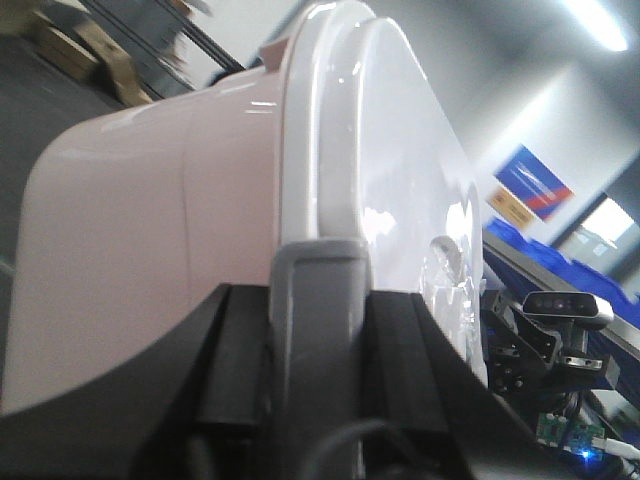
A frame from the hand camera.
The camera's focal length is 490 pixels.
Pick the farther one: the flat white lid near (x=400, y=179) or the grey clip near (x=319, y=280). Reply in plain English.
The flat white lid, I'd say.
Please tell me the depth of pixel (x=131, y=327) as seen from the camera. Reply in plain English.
Roughly 17 cm from the viewpoint.
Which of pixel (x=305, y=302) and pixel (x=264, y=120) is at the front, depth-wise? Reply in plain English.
Pixel (x=305, y=302) is in front.
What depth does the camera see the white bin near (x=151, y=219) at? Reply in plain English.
The white bin near (x=151, y=219) sits about 17 cm away.
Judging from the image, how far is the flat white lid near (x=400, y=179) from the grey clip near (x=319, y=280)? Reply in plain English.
Around 7 cm.
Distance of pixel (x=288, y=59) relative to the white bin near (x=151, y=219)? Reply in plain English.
Around 7 cm, point to point.
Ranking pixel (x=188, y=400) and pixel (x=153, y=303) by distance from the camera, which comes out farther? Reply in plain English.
pixel (x=153, y=303)
